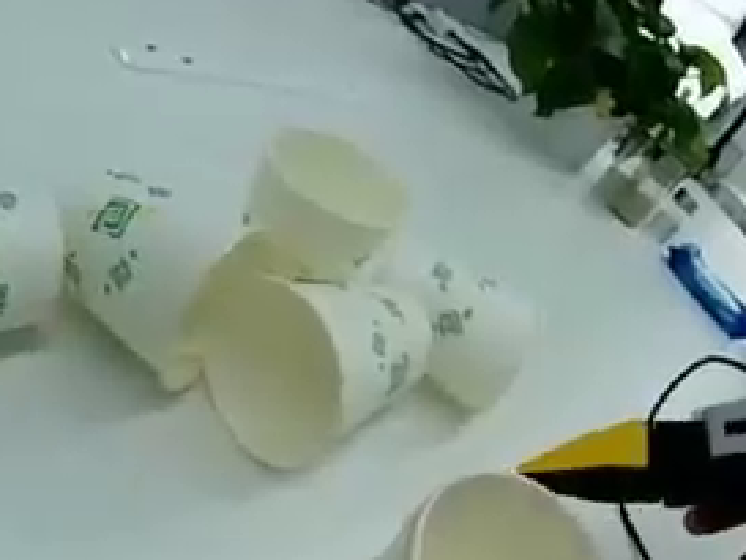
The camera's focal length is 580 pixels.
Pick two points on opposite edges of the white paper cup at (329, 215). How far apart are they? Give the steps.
True span: about 6.4 cm
Edges: (265, 150), (369, 255)
Apparent span = sqrt((369 - 265)^2 + (255 - 150)^2) = 148 px
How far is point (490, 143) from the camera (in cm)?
68.5
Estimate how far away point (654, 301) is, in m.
0.64
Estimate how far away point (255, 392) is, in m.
0.23
